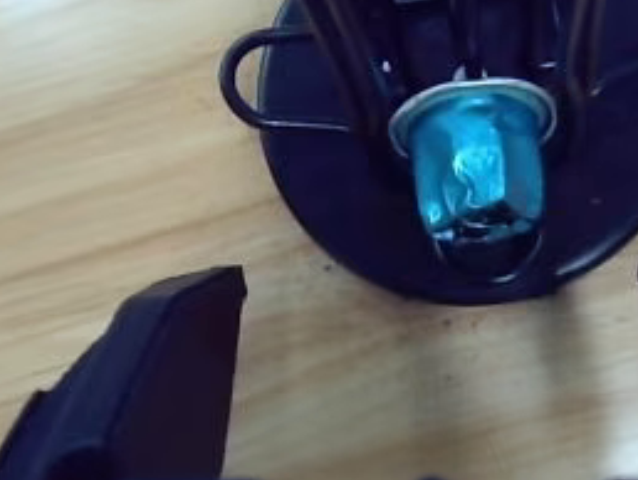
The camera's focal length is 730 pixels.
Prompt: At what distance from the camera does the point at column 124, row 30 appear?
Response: Approx. 22.3 cm

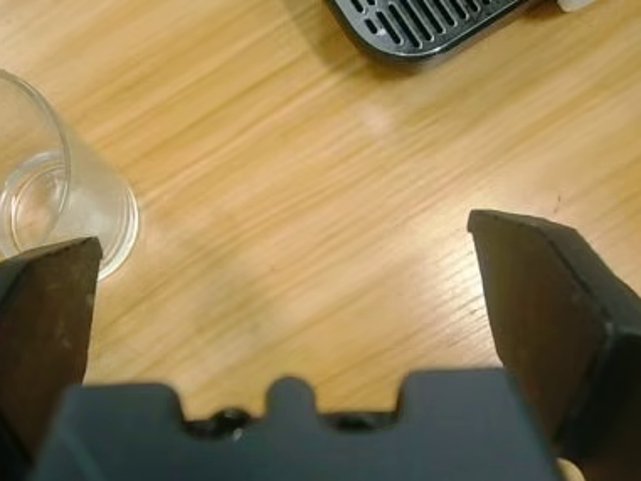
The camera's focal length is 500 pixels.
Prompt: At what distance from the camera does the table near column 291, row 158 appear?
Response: Approx. 24.3 cm

